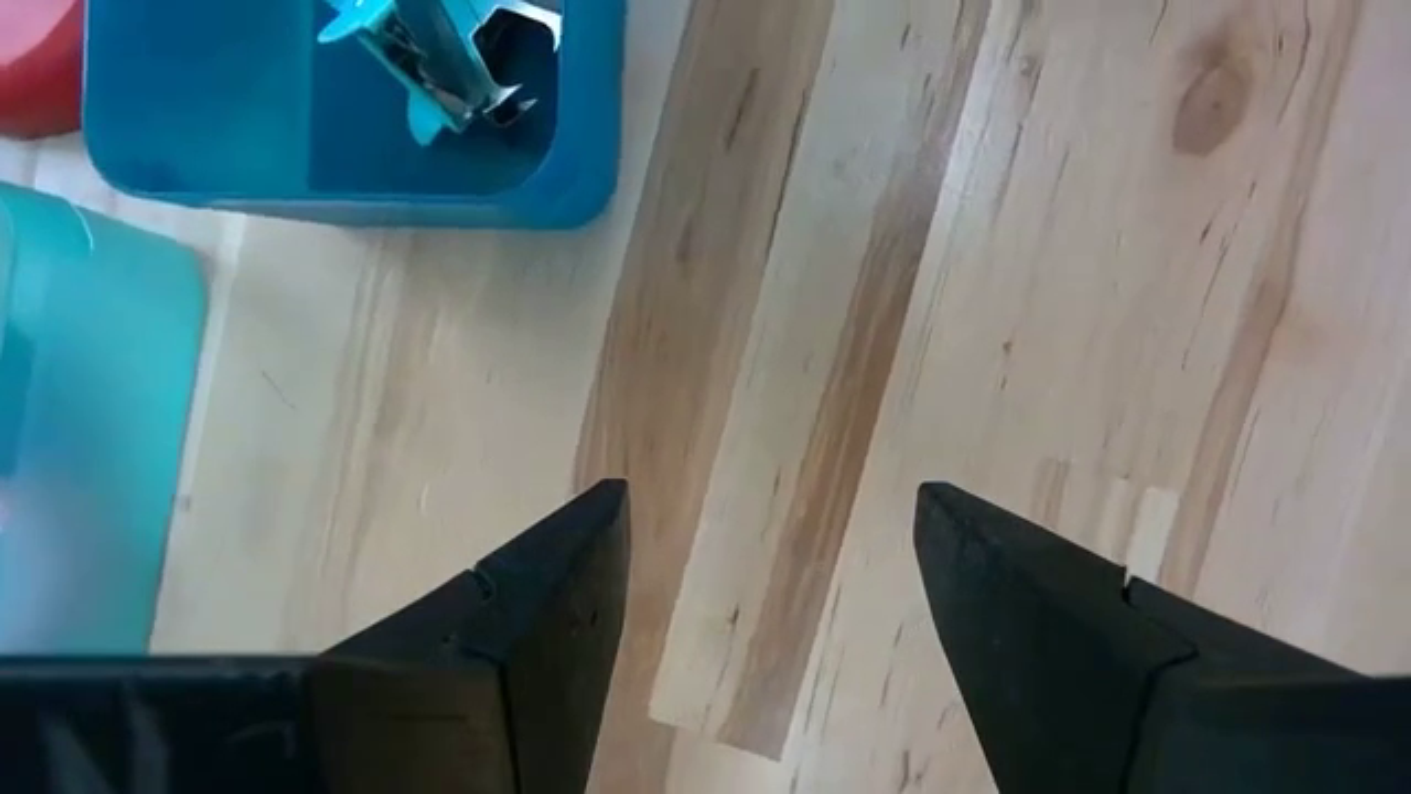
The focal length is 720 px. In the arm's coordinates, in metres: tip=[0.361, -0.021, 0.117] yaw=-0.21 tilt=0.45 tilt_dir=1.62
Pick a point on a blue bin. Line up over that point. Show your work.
Blue bin: at (243, 117)
Spot straight below the gripper: (791, 495)
Offset right in the picture: about -0.164 m
Offset up in the picture: about 0.117 m
Picture right, in the arm's axes = (cos(yaw), sin(yaw)) = (cos(-0.21), sin(-0.21)) = (0.978, -0.208)
Picture up, in the arm's axes = (-sin(yaw), cos(yaw)) = (0.208, 0.978)
Move = offset right * picture right + offset up * picture up = -0.164 * (0.978, -0.208) + 0.117 * (0.208, 0.978) = (-0.136, 0.149) m
Goal = tip + move = (0.361, -0.021) + (-0.136, 0.149) = (0.225, 0.128) m
Distance to move = sqrt((-0.136)^2 + 0.149^2) = 0.202 m
Lined up to begin with (within 0.02 m)? 0.202 >= 0.02, so no
